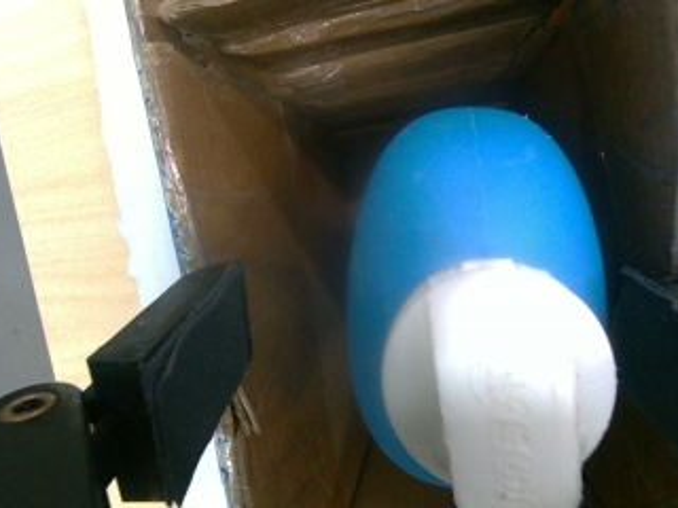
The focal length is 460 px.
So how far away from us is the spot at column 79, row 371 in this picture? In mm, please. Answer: It's about 324 mm away.
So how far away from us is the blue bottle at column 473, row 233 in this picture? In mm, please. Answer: It's about 67 mm away.
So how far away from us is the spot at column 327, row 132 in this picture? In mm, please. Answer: It's about 217 mm away.
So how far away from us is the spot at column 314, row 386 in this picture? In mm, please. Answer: It's about 153 mm away.
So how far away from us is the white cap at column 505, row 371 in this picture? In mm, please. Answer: It's about 48 mm away.
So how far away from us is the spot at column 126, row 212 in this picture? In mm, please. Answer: It's about 292 mm away.
